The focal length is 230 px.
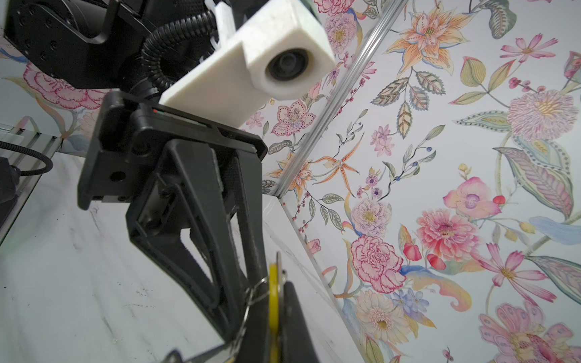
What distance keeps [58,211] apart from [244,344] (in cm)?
56.8

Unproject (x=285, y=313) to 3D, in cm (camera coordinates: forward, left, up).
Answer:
(7.7, 0.2, -4.0)

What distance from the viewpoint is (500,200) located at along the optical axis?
50.7 cm

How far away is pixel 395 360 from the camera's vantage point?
60.2 cm

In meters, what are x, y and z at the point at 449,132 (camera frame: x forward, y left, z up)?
(0.589, -0.396, 0.117)

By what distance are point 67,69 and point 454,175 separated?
69.8 centimetres

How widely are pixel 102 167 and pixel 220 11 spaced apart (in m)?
0.09

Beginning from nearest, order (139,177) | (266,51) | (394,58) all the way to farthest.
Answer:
(266,51) < (139,177) < (394,58)

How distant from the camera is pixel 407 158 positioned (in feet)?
2.14

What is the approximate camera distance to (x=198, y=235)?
9.8cm

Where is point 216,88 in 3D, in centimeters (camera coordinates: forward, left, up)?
(11.1, 3.9, 4.5)

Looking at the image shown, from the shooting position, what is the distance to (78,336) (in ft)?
1.04

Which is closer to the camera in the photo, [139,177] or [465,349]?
[139,177]

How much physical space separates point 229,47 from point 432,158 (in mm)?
650

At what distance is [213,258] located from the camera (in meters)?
0.10

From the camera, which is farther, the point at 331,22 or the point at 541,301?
the point at 331,22

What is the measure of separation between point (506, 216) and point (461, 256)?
115 mm

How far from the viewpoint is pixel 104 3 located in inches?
6.07

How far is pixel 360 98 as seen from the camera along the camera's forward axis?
0.79 metres

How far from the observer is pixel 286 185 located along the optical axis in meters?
0.99

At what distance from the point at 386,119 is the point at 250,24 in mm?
713

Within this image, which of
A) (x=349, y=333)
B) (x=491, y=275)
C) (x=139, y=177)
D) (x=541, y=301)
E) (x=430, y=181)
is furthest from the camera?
(x=349, y=333)
